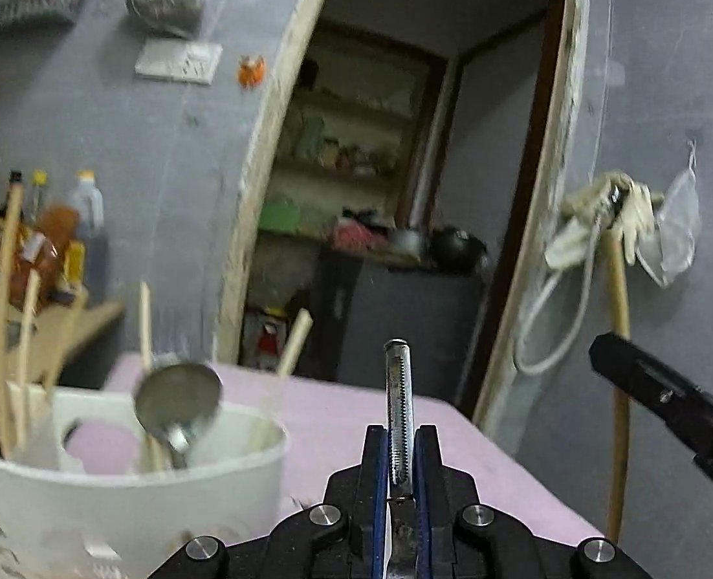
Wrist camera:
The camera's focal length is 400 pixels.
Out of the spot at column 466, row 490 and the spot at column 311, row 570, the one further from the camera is the spot at column 466, row 490.
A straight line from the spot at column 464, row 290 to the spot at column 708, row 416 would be 1325 mm long.
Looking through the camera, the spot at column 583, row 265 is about 906 mm away.
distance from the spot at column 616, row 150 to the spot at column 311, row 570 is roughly 1151 mm
